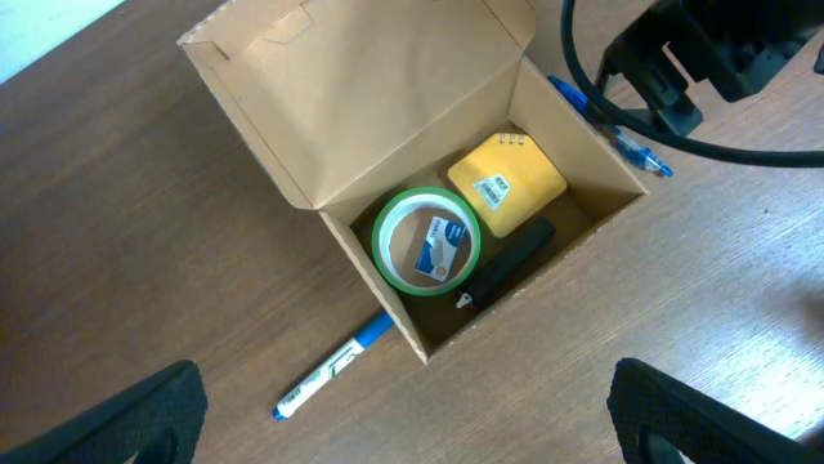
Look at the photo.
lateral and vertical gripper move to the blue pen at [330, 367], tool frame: Left: 7 centimetres; down: 20 centimetres
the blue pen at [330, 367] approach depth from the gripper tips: 21 centimetres
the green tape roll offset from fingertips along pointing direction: 26 centimetres
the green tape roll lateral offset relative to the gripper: Right: 1 centimetre
